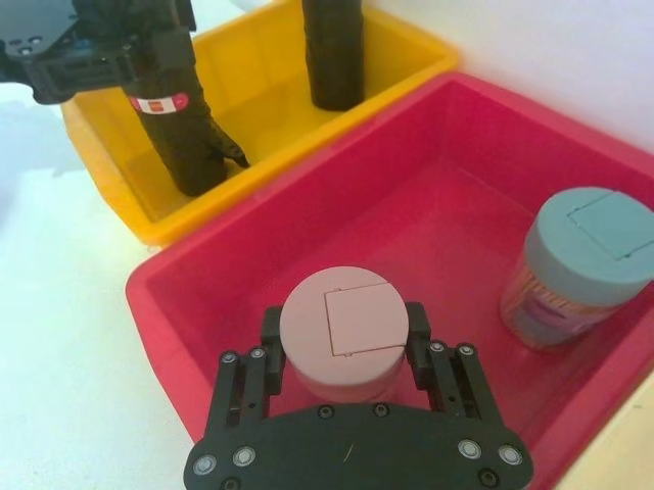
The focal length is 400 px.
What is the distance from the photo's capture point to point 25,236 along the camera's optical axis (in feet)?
1.033

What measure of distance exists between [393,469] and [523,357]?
0.474 feet

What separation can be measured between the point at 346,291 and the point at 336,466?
3.01 inches

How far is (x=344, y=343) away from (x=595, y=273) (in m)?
0.099

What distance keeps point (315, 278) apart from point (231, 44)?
10.31 inches

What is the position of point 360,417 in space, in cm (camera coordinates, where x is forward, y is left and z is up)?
(11.0, -0.9, -4.8)

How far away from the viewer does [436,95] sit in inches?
10.29

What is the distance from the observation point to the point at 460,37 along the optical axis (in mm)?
278

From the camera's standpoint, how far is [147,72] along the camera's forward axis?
0.215 metres

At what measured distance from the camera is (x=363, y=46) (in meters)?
0.318

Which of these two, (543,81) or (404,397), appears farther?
(543,81)

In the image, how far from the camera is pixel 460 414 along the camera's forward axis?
12.5 centimetres

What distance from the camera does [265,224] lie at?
0.743 feet

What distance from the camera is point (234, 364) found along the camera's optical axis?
0.145m

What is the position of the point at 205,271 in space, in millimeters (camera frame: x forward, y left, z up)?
(217, 66, -14)

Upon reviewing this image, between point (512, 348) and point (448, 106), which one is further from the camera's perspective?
point (448, 106)

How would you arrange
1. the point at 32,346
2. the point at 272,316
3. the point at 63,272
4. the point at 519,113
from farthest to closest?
the point at 63,272 → the point at 32,346 → the point at 519,113 → the point at 272,316

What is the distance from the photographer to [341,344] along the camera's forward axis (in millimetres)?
153

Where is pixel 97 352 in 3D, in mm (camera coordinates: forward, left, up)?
(253, 147, -69)

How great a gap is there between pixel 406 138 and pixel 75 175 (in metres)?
0.283

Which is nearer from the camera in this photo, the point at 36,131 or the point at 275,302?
the point at 275,302

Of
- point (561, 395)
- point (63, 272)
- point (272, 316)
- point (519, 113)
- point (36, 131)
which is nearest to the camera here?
point (272, 316)

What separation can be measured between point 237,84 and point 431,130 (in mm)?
189
